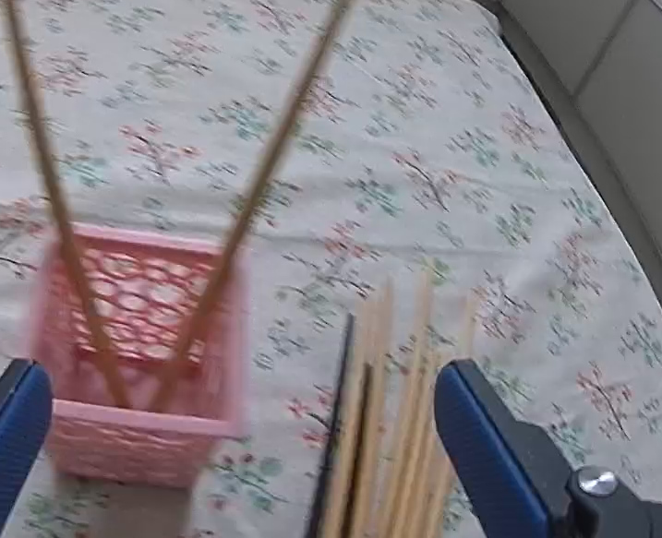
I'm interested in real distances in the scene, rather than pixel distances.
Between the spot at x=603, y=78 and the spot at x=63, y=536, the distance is 110.7 cm.
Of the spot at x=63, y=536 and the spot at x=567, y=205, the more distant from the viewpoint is the spot at x=567, y=205.
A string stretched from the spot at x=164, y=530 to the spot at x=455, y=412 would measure 18.3 cm.
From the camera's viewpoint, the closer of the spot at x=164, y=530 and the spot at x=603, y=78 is the spot at x=164, y=530.
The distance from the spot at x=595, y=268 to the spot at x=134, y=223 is 35.1 cm.
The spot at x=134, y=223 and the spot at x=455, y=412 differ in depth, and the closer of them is the spot at x=455, y=412.
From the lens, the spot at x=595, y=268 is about 42.9 cm away.
